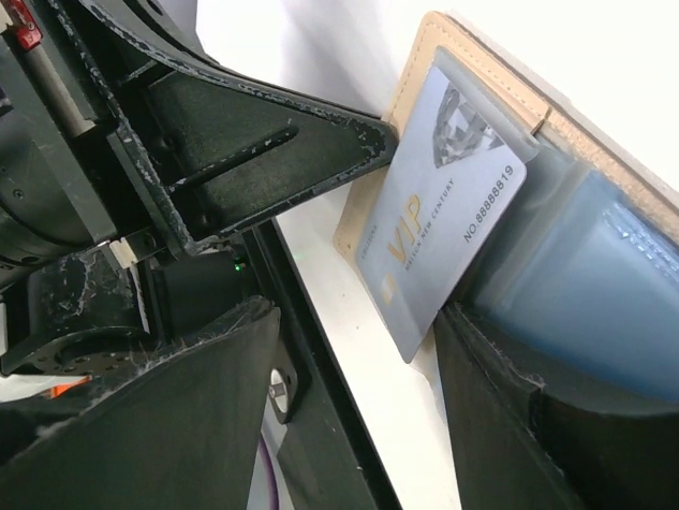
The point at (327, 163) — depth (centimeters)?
I'd say 16.5 cm.
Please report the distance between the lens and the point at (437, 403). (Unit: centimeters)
17.1 cm from the camera.
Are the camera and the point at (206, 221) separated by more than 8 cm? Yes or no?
Yes
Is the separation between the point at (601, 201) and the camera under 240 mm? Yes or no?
Yes
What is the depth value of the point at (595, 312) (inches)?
I'd say 4.0 in.
